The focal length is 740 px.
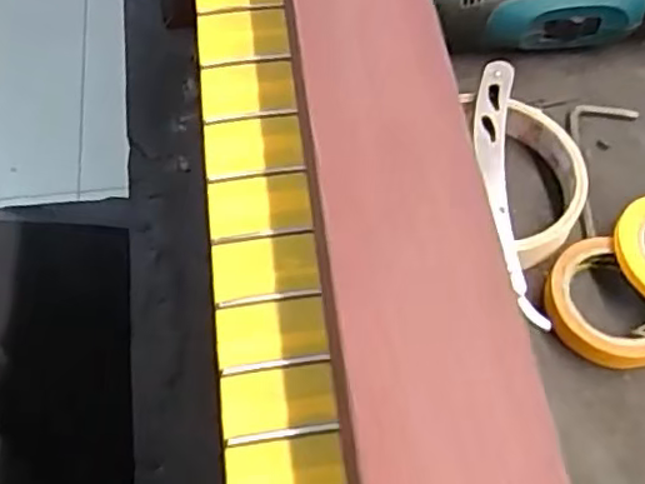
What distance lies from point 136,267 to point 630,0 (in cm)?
26.0

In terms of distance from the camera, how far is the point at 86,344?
0.491 metres

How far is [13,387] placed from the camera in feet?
1.524

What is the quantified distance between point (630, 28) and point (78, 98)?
56.15 inches

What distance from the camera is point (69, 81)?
1.568m

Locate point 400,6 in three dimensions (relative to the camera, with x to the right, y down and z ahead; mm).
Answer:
(27, -83, 256)

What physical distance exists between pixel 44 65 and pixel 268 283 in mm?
1481

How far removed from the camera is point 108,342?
49.6 centimetres

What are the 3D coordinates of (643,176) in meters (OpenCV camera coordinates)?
(0.148, -0.030, 0.342)

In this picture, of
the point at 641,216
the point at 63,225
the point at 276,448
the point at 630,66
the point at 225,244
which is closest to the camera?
the point at 276,448

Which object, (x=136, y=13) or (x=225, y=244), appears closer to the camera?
(x=225, y=244)

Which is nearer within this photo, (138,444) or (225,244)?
(225,244)

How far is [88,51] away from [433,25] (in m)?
1.426

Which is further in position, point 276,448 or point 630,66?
point 630,66

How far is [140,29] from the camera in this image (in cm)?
38.9

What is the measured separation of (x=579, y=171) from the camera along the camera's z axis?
0.320 meters

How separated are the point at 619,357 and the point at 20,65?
1.513 m

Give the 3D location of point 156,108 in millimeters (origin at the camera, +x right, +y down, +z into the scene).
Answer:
(-82, -66, 361)

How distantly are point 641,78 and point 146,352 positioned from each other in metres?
0.275

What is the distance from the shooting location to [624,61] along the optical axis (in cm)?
37.7

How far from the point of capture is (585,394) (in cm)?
28.5

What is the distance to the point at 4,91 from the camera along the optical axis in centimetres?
155.0

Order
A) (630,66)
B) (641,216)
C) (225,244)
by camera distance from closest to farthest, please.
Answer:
1. (225,244)
2. (641,216)
3. (630,66)
